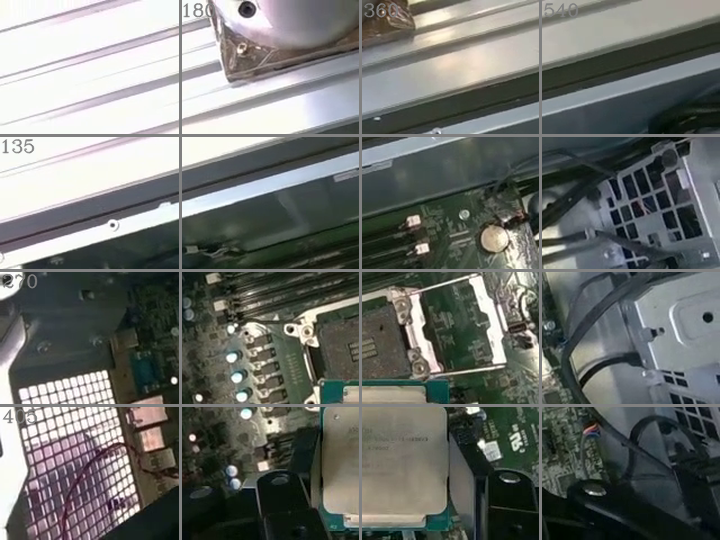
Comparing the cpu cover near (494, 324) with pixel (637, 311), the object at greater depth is the cpu cover near (494, 324).
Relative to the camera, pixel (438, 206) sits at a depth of 13.0 inches.
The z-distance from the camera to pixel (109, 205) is 7.2 inches.
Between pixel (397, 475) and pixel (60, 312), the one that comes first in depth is pixel (397, 475).
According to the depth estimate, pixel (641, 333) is 9.6 inches from the camera.
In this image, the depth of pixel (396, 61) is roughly 14.3 inches.
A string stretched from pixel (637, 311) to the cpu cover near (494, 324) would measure 3.9 inches.
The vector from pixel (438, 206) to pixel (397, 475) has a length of 8.7 inches.
